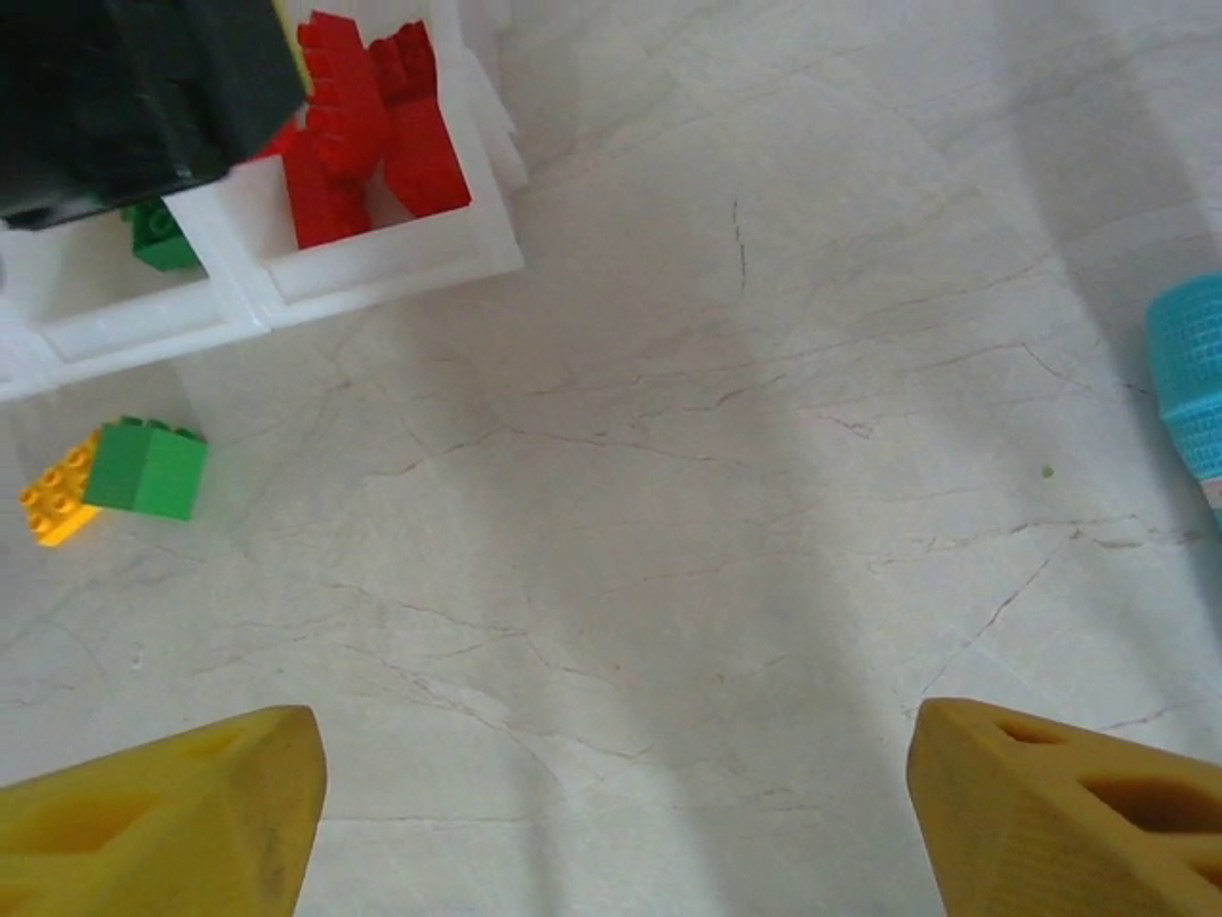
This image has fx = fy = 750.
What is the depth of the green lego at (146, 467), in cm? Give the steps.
Actual size ≈ 4.2 cm
Opposite edges: (136, 511), (158, 420)
Apparent size = √((158 - 136)² + (511 - 420)²) = 94 px
Distance from the camera = focal length × actual size / apparent size = 750 × 4.2 / 94 = 33.5 cm
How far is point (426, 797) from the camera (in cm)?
29.4
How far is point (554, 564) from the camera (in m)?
0.301
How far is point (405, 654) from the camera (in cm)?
31.0
